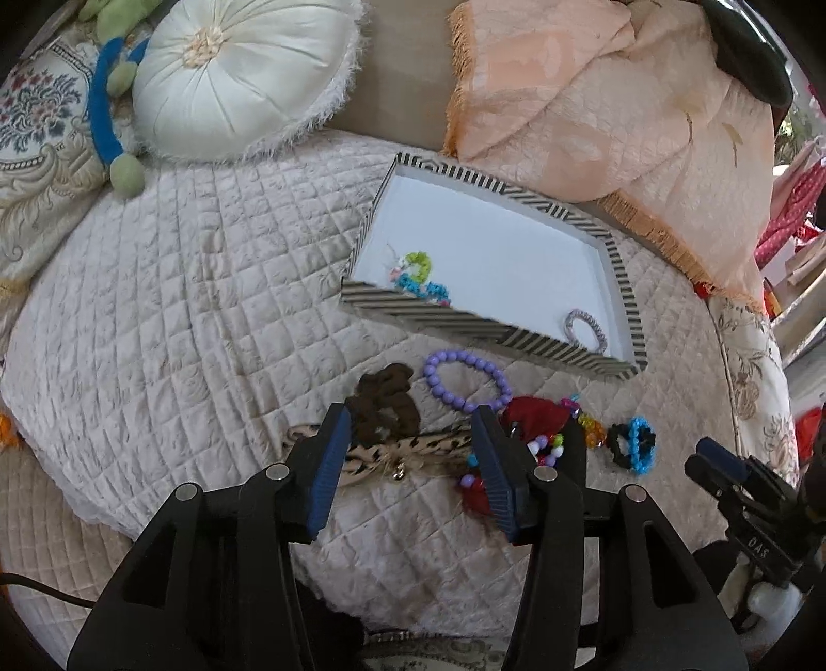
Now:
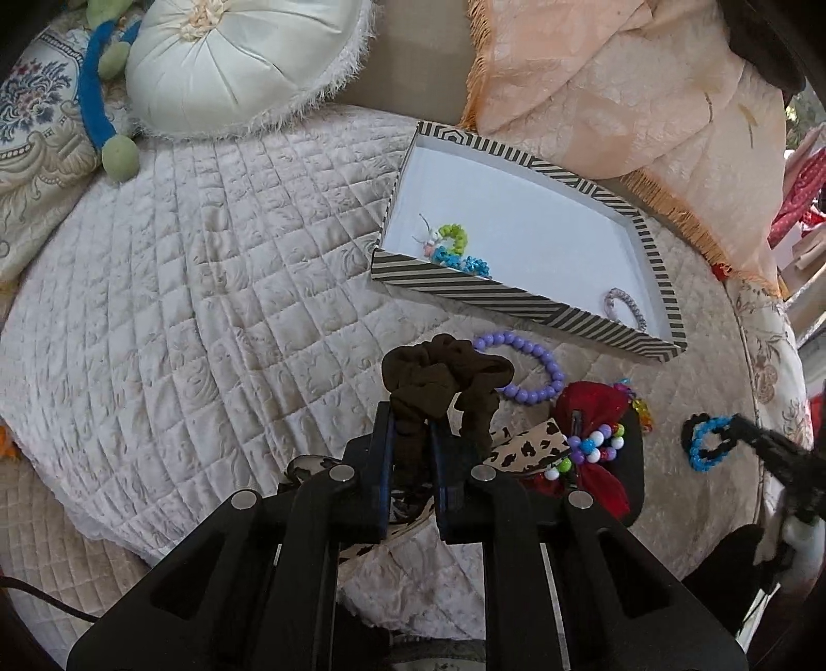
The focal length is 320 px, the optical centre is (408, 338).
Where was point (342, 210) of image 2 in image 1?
[322, 237]
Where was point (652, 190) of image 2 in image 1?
[629, 212]
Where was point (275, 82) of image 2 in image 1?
[268, 113]
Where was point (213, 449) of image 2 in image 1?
[202, 439]
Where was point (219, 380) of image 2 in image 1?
[210, 383]
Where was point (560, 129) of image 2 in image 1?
[537, 155]
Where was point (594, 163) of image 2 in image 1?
[569, 188]
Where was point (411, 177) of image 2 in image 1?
[386, 206]
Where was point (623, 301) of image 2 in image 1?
[585, 321]
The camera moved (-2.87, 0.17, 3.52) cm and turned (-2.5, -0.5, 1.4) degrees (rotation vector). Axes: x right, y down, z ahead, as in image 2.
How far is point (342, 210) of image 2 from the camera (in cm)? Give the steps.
Match in image 1: (322, 237)
Lens distortion: too large to triangulate
Depth ~ 28.0 cm
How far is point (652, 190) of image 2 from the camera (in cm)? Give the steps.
Match in image 1: (629, 212)
Lens distortion: too large to triangulate
Depth ~ 37.6 cm
